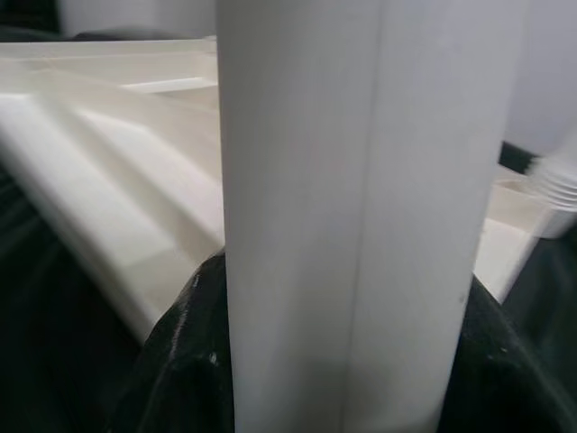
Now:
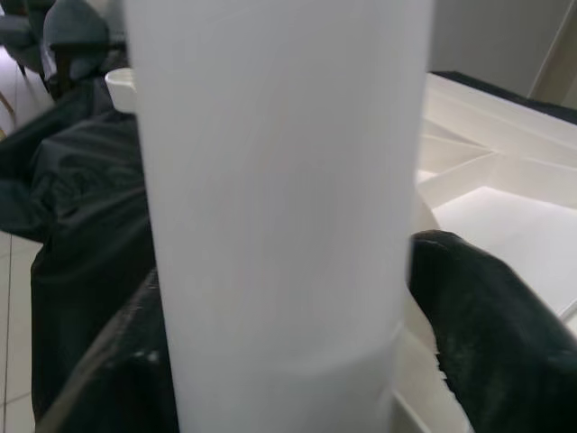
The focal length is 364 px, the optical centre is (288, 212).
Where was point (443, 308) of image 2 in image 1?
on the gripper
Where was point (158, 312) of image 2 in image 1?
on the gripper
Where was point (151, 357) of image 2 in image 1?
on the gripper
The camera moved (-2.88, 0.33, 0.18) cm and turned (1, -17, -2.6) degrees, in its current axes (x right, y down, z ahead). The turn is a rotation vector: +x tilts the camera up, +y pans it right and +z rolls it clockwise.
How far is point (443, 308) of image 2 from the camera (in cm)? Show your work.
Same point in image 1: it moves with the camera, so can't triangulate
Depth ≈ 7.4 cm
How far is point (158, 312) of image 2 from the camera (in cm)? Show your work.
Same point in image 1: it moves with the camera, so can't triangulate
Depth ≈ 6.3 cm
